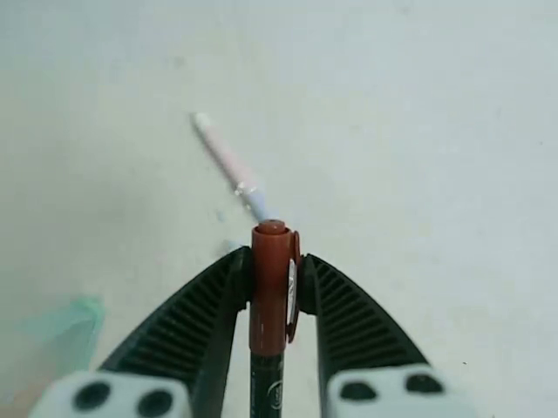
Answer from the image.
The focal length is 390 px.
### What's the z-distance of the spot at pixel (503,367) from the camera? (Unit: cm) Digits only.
28.5

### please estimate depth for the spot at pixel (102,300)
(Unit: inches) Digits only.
11.5

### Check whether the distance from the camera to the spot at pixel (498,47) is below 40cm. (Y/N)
Y.

